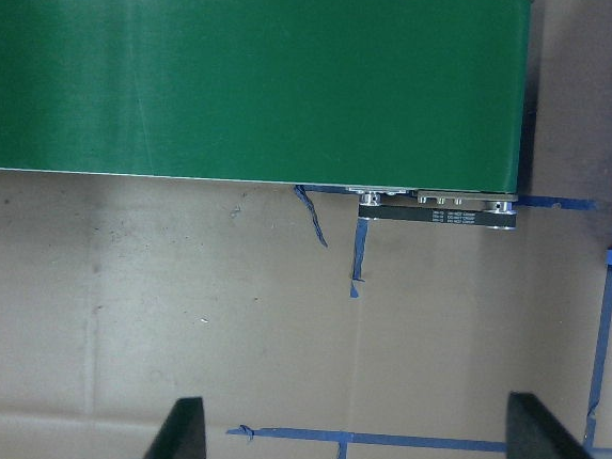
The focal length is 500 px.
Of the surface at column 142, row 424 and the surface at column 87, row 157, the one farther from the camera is the surface at column 142, row 424.
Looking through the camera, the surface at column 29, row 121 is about 15.2 inches away.
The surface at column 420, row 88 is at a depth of 14.9 inches.
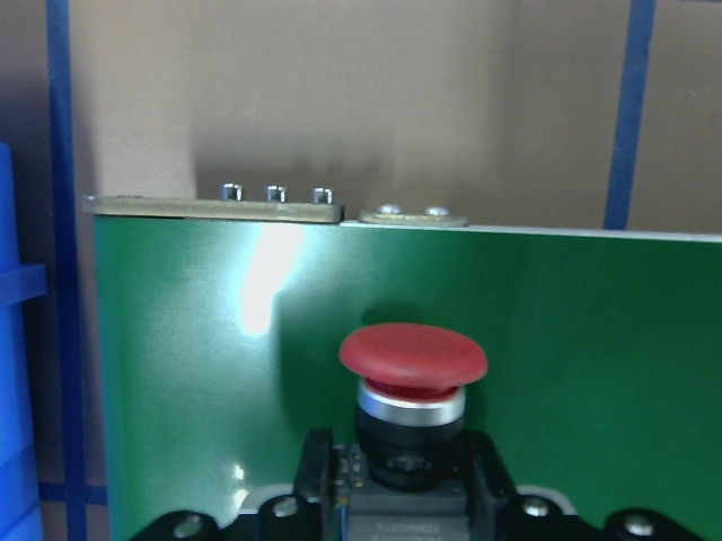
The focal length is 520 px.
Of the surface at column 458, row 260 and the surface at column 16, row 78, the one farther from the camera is the surface at column 16, row 78.
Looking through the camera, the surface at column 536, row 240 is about 6.2 inches away.
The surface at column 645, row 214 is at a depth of 8.7 inches.
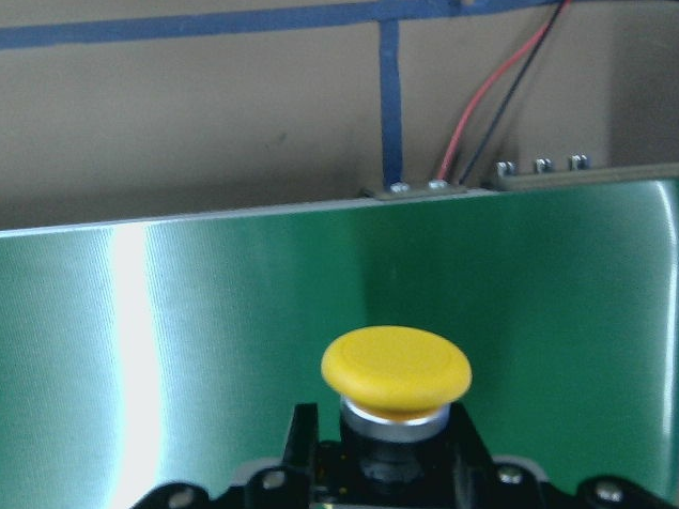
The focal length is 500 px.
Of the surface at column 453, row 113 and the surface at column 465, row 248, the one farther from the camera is the surface at column 453, row 113.
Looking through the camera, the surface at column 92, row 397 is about 8.0 inches away.
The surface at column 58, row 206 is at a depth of 10.2 inches.
